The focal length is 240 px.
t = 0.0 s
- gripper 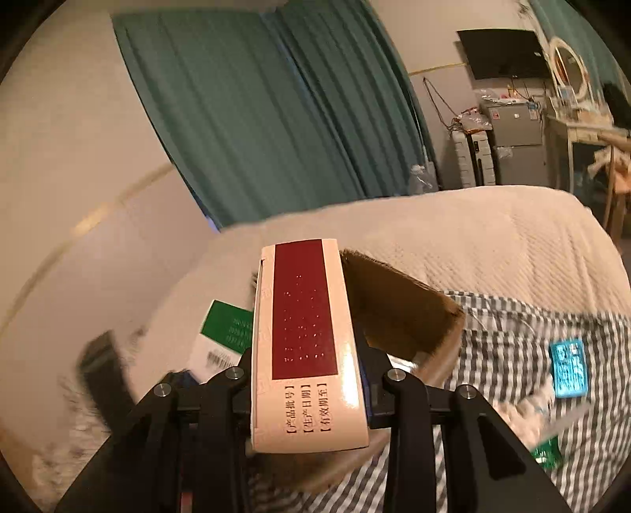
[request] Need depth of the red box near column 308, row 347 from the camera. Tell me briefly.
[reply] Roughly 0.08 metres.
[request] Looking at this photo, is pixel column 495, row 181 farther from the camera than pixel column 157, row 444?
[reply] yes
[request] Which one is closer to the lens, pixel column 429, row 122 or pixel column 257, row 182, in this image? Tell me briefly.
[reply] Pixel column 257, row 182 is closest.
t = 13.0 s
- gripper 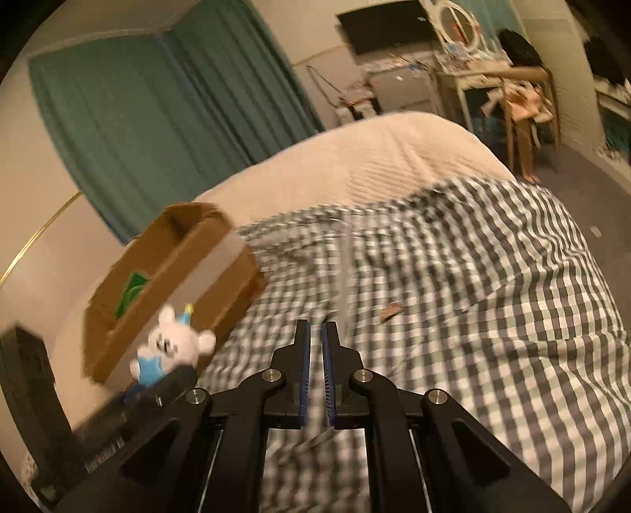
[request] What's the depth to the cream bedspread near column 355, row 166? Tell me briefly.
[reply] About 0.41 metres.
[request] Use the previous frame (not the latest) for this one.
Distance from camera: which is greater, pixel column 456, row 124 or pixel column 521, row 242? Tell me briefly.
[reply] I think pixel column 456, row 124.
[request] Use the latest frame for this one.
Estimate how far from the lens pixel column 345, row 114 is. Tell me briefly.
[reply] 1.50 metres, roughly.
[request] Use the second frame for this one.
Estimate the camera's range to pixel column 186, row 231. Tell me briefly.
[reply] 0.41 metres or so.
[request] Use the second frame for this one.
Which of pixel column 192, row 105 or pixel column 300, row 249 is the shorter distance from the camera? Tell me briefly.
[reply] Pixel column 300, row 249 is the nearer one.
